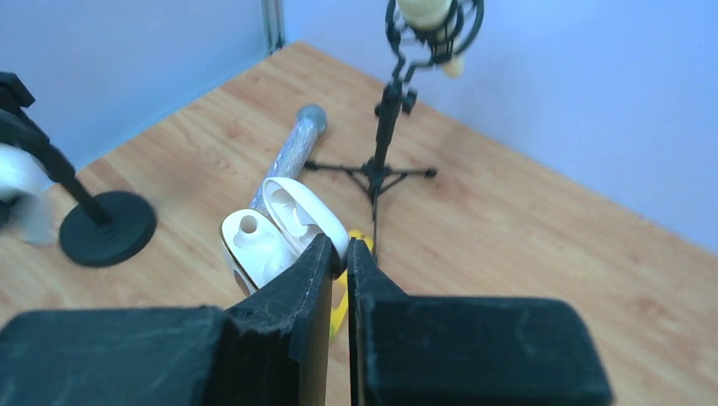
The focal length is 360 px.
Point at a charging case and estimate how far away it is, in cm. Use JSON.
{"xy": [265, 243], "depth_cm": 14.7}
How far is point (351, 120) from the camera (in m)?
0.625
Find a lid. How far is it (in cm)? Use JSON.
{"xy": [302, 216], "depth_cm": 14.8}
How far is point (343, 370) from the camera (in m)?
0.389
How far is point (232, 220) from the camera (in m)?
0.150
